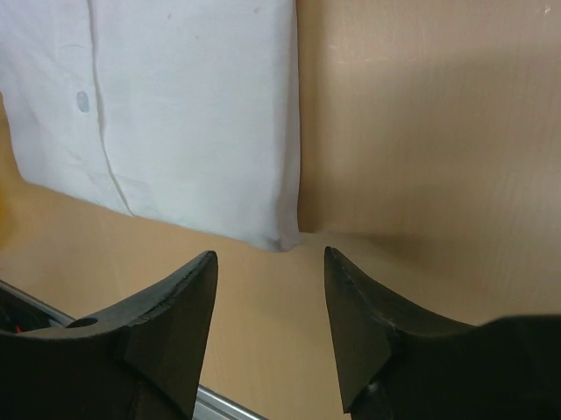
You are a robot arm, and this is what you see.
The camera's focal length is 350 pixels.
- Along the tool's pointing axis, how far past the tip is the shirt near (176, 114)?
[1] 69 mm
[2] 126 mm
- 1
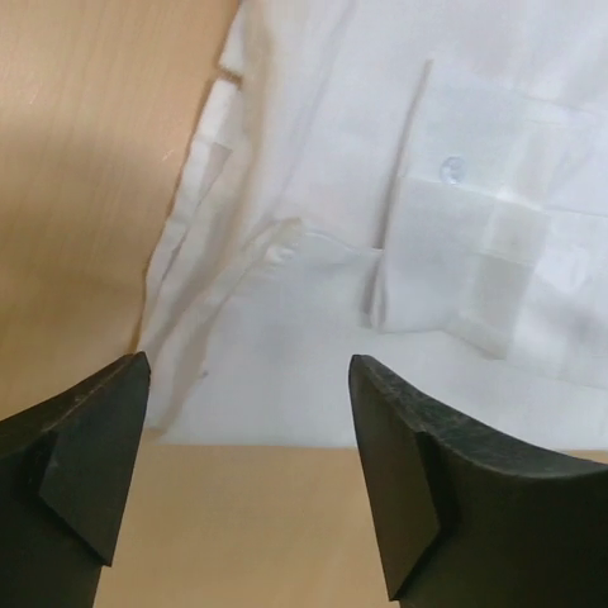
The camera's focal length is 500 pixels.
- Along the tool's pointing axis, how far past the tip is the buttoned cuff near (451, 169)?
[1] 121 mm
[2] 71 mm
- 1
